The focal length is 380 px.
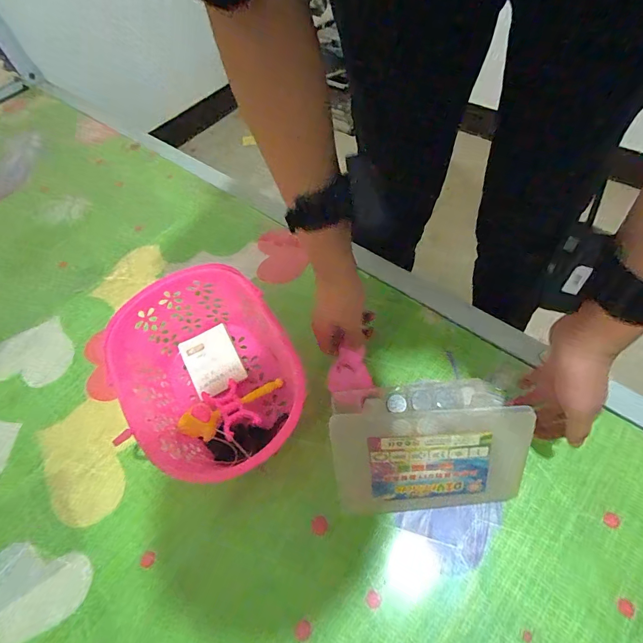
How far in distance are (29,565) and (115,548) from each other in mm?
97

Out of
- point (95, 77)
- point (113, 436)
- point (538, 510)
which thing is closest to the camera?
point (538, 510)

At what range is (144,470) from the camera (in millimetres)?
484

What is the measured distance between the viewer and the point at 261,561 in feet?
1.400

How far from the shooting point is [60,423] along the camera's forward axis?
1.713 ft

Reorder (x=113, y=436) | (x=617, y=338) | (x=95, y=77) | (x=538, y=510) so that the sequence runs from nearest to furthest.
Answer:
(x=617, y=338) < (x=538, y=510) < (x=113, y=436) < (x=95, y=77)

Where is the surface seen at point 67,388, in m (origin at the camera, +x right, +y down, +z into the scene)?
(-0.375, 0.100, 0.555)

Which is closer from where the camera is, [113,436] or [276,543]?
[276,543]

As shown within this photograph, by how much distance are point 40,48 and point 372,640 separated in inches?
63.24

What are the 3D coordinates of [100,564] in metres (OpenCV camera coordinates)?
(-0.251, 0.275, 0.425)

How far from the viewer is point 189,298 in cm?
51.0

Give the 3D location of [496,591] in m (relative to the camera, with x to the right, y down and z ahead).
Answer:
(0.184, 0.282, 0.393)

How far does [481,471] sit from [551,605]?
0.146 m

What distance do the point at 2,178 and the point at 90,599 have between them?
0.964 m

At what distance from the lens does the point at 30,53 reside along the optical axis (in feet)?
3.558

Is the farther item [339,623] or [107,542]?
[107,542]

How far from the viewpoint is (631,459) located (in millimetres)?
445

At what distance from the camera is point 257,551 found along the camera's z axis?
43.4 centimetres

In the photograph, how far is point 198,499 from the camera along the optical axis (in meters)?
0.467

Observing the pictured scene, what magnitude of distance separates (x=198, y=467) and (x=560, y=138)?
57.9cm

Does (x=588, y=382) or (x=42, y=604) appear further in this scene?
(x=42, y=604)

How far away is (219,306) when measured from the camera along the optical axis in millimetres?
537

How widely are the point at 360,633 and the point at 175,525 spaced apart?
236 millimetres
